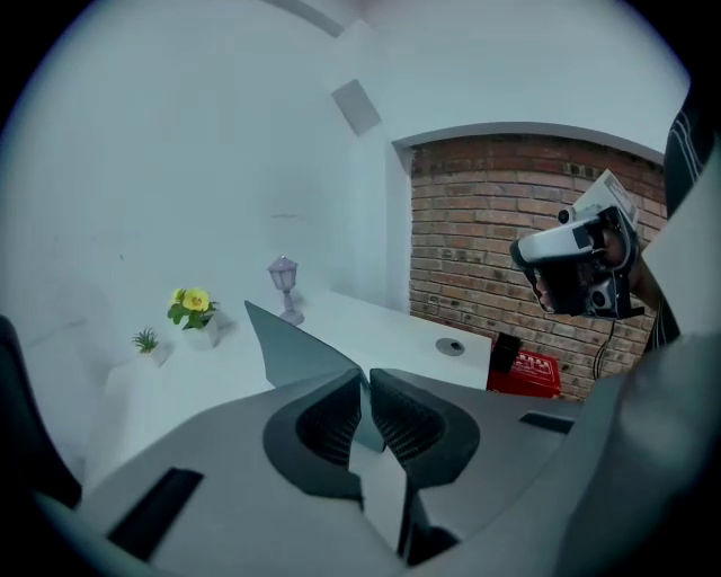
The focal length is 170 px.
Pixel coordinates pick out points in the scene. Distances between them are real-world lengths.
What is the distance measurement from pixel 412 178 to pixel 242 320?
912 millimetres

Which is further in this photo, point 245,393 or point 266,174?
point 266,174

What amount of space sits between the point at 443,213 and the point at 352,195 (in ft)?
1.350

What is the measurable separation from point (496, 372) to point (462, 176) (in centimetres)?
79.4

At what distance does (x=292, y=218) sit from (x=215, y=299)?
33.9 cm

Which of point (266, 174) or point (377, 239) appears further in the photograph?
point (377, 239)

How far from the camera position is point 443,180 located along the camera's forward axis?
0.638 m

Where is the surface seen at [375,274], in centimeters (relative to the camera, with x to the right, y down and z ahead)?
(6.9, -5.4, 75.4)

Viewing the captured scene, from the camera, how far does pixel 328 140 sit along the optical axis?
53.6 cm

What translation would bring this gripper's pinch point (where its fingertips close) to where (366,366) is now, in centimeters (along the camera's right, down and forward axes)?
(0.4, 9.8, 19.1)

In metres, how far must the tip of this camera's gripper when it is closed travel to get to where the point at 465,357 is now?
0.302

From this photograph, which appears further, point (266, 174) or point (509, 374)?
point (509, 374)

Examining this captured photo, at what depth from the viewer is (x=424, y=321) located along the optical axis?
0.452m

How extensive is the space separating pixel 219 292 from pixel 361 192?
65.4cm

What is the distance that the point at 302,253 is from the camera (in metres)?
0.573

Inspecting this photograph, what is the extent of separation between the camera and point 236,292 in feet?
1.392

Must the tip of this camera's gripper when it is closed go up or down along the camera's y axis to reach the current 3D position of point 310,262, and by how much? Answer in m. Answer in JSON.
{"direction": "up", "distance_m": 0.143}

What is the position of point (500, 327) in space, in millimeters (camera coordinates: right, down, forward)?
(623, 182, 619)

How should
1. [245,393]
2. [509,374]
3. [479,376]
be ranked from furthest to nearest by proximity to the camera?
[509,374] → [479,376] → [245,393]

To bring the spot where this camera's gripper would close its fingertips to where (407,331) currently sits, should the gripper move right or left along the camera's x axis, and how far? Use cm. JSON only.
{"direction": "right", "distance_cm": 11.0}

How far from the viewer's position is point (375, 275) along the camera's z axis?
755 millimetres

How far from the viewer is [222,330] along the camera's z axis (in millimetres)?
393

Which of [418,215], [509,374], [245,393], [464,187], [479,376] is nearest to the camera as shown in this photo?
[245,393]

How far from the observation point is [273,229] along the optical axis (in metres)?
0.477

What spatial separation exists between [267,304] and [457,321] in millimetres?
812

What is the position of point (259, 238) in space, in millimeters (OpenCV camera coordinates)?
(-297, -142, 451)

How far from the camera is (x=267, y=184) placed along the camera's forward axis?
0.427 m
